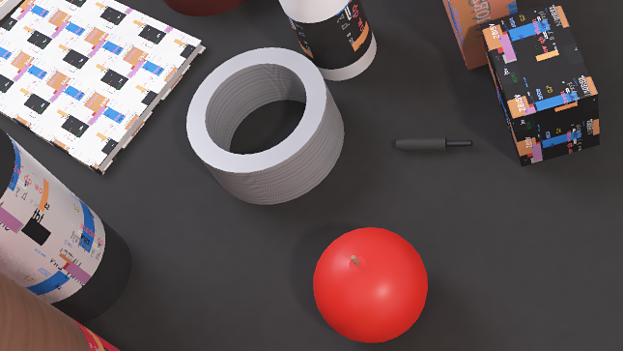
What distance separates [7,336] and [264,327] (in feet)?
0.791

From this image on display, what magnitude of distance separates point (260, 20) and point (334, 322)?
0.972ft

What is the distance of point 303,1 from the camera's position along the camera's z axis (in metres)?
0.592

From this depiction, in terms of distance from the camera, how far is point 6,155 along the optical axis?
507 mm

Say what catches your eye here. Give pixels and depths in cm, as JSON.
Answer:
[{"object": "book", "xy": [79, 70], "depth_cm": 73.7}, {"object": "bottle", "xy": [324, 7], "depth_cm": 59.3}]

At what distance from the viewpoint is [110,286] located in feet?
2.020

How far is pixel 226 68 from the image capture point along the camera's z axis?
25.18 inches

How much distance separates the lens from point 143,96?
0.701 meters

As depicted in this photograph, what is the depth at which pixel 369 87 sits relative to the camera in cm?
65.3

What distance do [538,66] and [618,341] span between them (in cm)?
17.3

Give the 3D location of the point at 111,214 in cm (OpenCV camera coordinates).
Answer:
(-15.2, 2.9, 66.6)

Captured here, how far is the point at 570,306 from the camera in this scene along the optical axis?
53.1cm

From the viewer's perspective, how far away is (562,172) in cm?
57.5

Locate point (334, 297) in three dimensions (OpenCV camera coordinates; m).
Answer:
(0.014, 0.071, 0.515)

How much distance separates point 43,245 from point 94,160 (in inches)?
5.78
